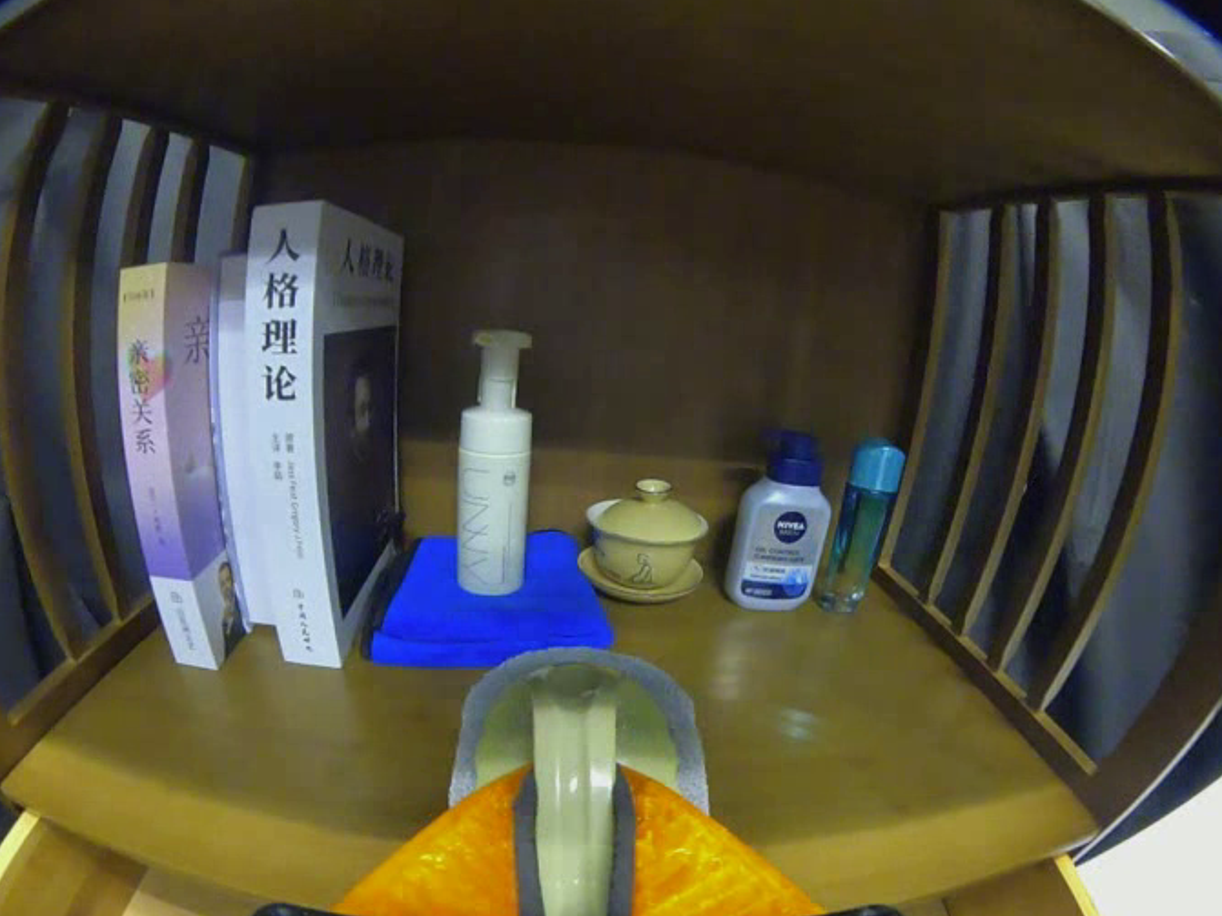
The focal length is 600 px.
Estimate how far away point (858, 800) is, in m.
0.229
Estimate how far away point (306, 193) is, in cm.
33.8
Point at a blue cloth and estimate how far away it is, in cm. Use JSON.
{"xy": [452, 631], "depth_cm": 31.4}
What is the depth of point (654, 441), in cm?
44.0
